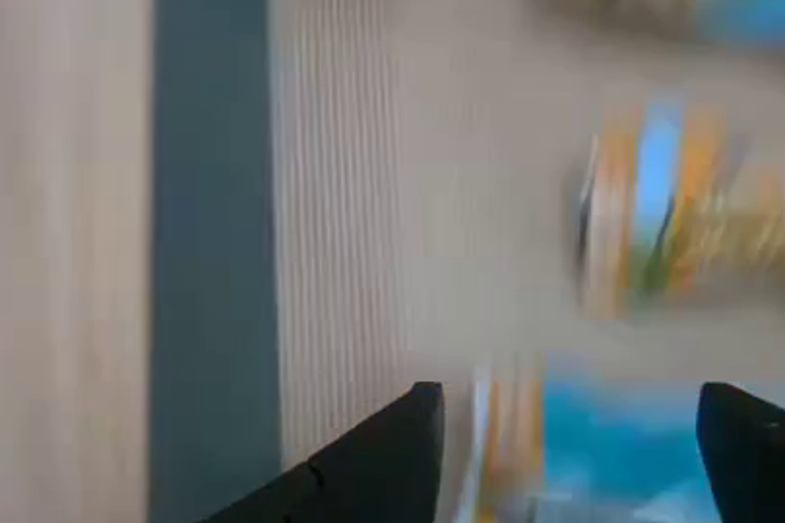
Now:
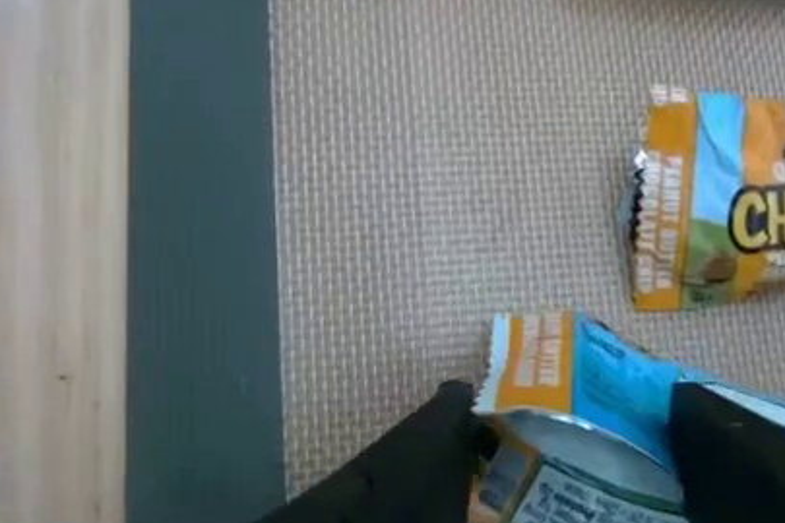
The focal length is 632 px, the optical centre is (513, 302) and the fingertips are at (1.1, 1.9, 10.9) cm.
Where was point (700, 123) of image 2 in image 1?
[639, 153]
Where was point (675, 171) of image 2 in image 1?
[620, 196]
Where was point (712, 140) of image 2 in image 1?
[649, 168]
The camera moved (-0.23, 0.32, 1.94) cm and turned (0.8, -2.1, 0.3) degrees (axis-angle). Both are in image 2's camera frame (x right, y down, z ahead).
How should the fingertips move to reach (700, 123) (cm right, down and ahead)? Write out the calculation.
In image 1: (639, 153)
Lens distortion: small
With the camera's turn undone = (639, 153) rotated by (-0.8, 2.1, -0.3) degrees = (662, 160)
Parallax in x = 662 - 700 = -38 px
Pixels from centre = 662 - 513 = 149 px
Depth = (focal length * move right - pixels from centre * move ahead) / parallax = (632 * (-0.23) - 149 * 1.94) / (-38) = (-145.36 - 289.06) / (-38) = -434.42 / (-38) = 11.4 cm
Right of the camera = (x - centre x) * depth / focal length = (700 - 513) * 11.4 / 632 = 3.4 cm
Down from the camera = (y - centre y) * depth / focal length = (123 - 302) * 11.4 / 632 = -3.2 cm
From the fingertips = (right, down, depth) - fingertips = (3.4, -3.2, 11.4) - (1.1, 1.9, 10.9) = (2.3, -5.1, 0.5) cm
Would the fingertips close on that exact spot? no
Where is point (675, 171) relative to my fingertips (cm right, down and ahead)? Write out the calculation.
In image 1: (620, 196)
Lens distortion: small
With the camera's turn undone = (620, 196) rotated by (-0.8, 2.1, -0.3) degrees = (643, 204)
Parallax in y = 204 - 171 = 33 px
Pixels from centre = 204 - 302 = -98 px
Depth = (focal length * move down - pixels from centre * move ahead) / parallax = (632 * 0.32 - (-98) * 1.94) / 33 = (202.24 - (-190.12)) / 33 = 392.36 / 33 = 11.9 cm
Right of the camera = (x - centre x) * depth / focal length = (675 - 513) * 11.9 / 632 = 3.1 cm
Down from the camera = (y - centre y) * depth / focal length = (171 - 302) * 11.9 / 632 = -2.5 cm
From the fingertips = (right, down, depth) - fingertips = (3.1, -2.5, 11.9) - (1.1, 1.9, 10.9) = (2.0, -4.4, 1.0) cm
Would the fingertips close on that exact spot? no
